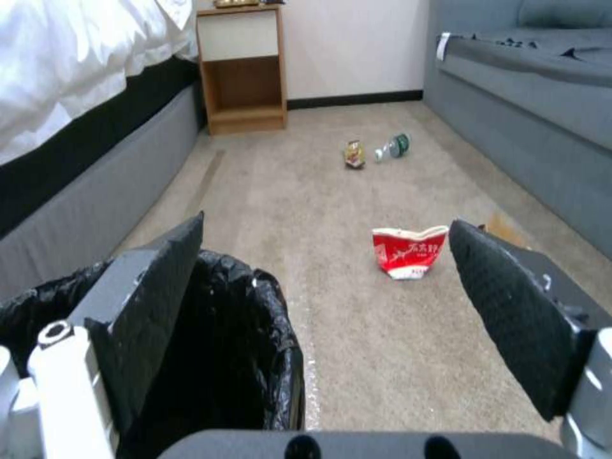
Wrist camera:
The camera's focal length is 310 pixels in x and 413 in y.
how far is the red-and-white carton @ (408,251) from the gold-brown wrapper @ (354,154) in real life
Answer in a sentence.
In the real scene, the gold-brown wrapper @ (354,154) and the red-and-white carton @ (408,251) are separated by 24.1 inches, point to point.

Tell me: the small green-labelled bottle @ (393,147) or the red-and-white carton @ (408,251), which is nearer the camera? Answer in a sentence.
Between the small green-labelled bottle @ (393,147) and the red-and-white carton @ (408,251), the one more in the foreground is the red-and-white carton.

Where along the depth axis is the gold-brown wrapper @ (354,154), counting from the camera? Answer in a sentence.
The camera sees the gold-brown wrapper @ (354,154) at a depth of 49.4 inches.

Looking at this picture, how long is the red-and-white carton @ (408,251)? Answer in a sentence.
The longest measurement of the red-and-white carton @ (408,251) is around 5.8 inches.

